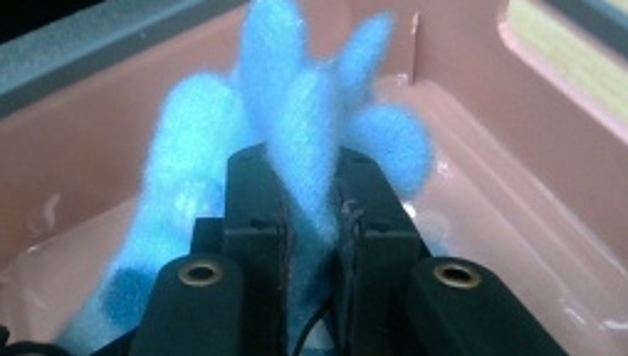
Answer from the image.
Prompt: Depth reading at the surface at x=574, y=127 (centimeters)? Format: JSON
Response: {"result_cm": 21.1}

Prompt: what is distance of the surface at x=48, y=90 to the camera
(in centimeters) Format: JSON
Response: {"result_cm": 19.6}

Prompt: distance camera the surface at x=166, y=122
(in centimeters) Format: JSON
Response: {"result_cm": 10.6}

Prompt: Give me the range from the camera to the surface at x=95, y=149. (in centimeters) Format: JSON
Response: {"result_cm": 22.5}

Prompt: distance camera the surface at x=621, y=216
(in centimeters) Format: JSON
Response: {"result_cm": 21.0}

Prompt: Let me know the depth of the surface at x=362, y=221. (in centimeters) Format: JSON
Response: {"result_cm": 7.8}

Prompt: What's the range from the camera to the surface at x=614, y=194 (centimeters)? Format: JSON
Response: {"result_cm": 20.8}

